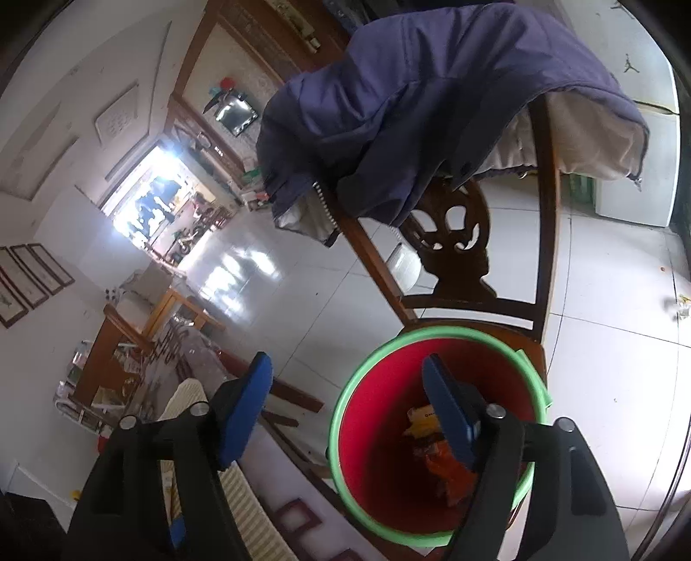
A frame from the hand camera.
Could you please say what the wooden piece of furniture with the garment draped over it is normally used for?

It is a chair, which is normally used for sitting on.

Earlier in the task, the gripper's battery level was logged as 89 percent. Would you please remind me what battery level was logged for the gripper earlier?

The gripper's battery level was logged as 89 percent.

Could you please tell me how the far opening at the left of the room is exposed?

Very bright and overexposed

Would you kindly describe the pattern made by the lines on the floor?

Thin dark lines divide the pale, shiny floor into large tiles.

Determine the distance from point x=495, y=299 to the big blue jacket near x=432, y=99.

approx. 367 mm

